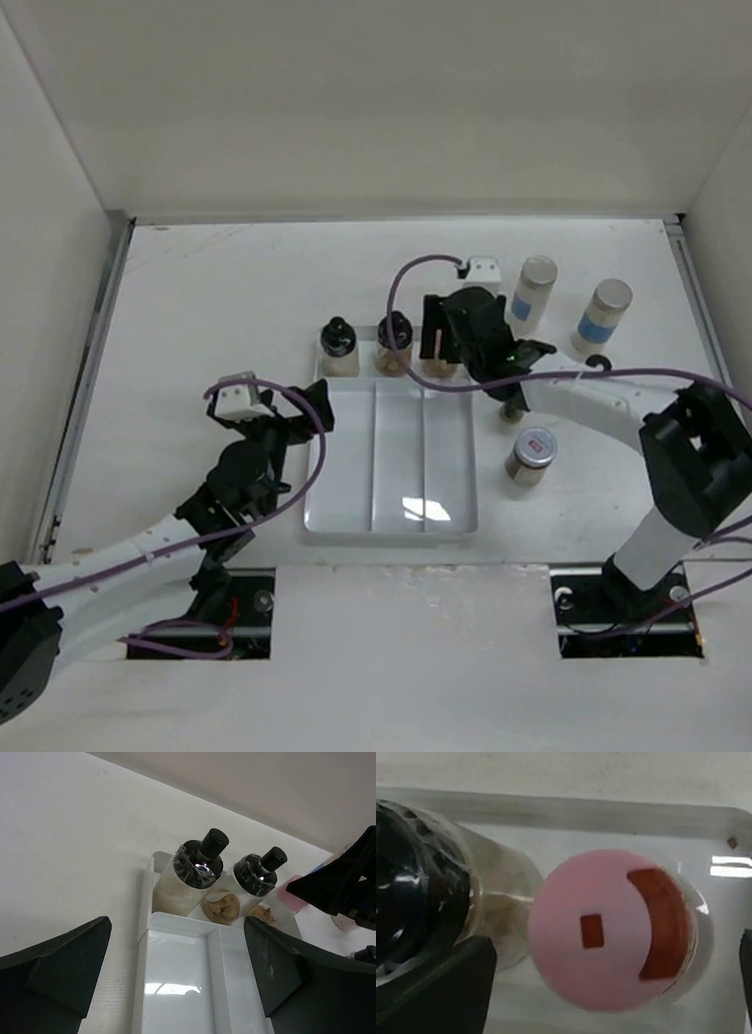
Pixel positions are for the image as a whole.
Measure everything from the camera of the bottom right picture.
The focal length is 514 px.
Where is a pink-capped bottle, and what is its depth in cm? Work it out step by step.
Pixel: (610, 928)
Endpoints: (527, 930), (691, 930)
Size in pixels = 691 - 527 = 164 px
True size ≈ 4.7 cm
Depth = focal length · true size / size in pixels = 514 · 4.7 / 164 = 14.7 cm
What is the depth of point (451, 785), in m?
0.28
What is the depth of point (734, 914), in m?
0.24
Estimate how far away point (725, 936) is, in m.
0.24
